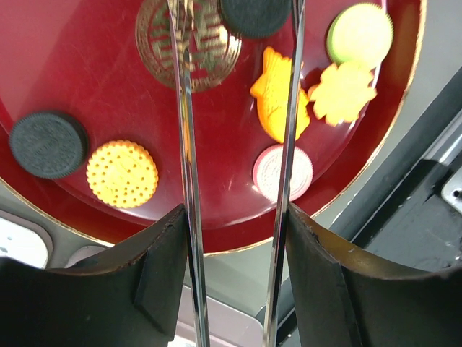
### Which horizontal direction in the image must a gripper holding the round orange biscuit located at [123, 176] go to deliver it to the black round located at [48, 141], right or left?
left

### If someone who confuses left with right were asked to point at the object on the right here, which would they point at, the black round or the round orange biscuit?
the black round

